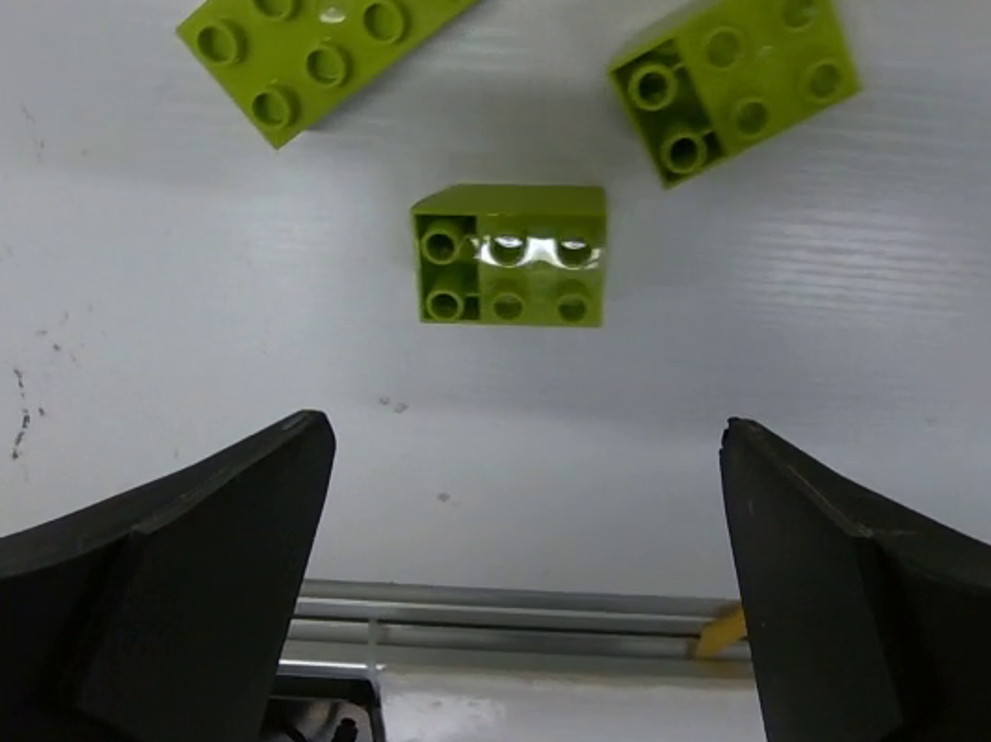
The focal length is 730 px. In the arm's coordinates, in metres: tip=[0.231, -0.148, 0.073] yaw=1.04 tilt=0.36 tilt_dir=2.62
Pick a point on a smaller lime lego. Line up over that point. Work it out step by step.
Smaller lime lego: at (512, 253)
Spot straight below the gripper: (524, 331)
Offset right in the picture ≈ -0.002 m
Offset up in the picture ≈ 0.022 m
Picture right, in the arm's axes = (cos(yaw), sin(yaw)) = (cos(1.04), sin(1.04)) = (0.506, 0.862)
Picture up, in the arm's axes = (-sin(yaw), cos(yaw)) = (-0.862, 0.506)
Move = offset right · picture right + offset up · picture up = -0.002 · (0.506, 0.862) + 0.022 · (-0.862, 0.506) = (-0.020, 0.009) m
New position = tip + move = (0.231, -0.148) + (-0.020, 0.009) = (0.211, -0.139) m
Length of the move = √((-0.020)² + 0.009²) = 0.022 m
Lined up already (within 0.02 m)? 0.022 ≥ 0.02, so no
